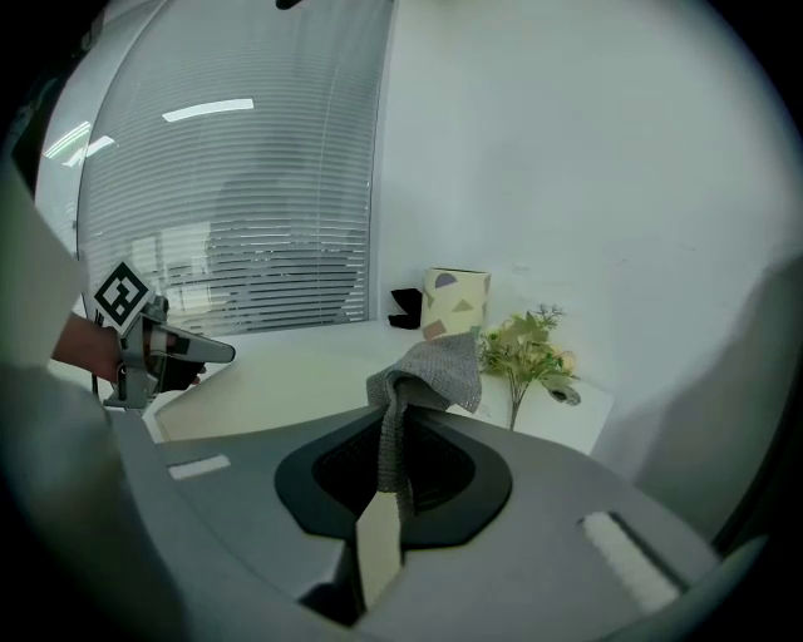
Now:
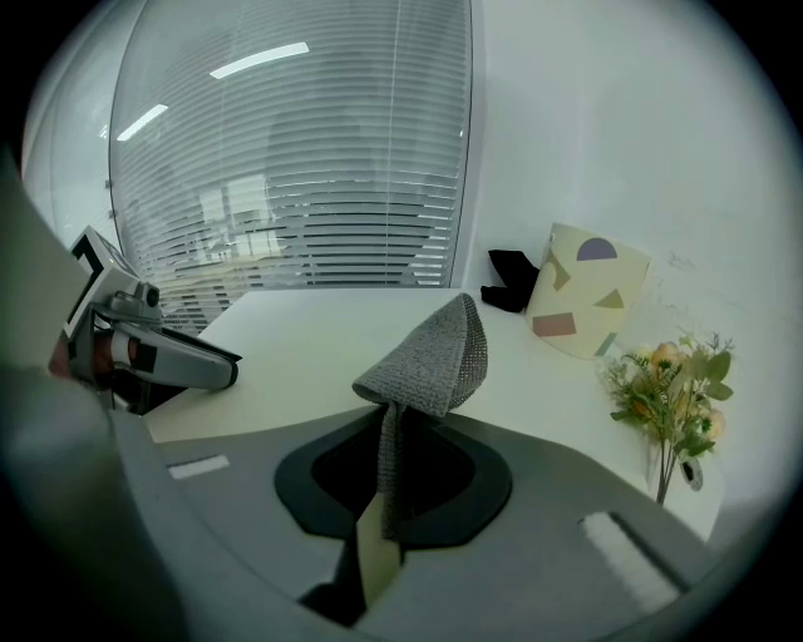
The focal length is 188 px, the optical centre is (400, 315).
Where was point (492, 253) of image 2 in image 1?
[394, 293]
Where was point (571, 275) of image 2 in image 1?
[434, 297]
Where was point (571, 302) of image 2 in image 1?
[438, 313]
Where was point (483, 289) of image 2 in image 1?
[390, 317]
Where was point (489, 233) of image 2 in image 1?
[390, 279]
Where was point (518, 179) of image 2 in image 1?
[406, 241]
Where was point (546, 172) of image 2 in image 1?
[426, 232]
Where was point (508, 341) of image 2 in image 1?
[405, 345]
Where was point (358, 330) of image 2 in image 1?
[304, 352]
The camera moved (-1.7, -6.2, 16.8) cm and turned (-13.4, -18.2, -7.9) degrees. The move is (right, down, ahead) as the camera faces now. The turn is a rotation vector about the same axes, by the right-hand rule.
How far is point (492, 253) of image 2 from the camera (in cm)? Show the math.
In image 1: (394, 293)
Lens distortion: too large to triangulate
Depth ≈ 38.0 cm
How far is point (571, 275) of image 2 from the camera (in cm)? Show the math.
In image 1: (434, 297)
Lens distortion: too large to triangulate
Depth ≈ 21.5 cm
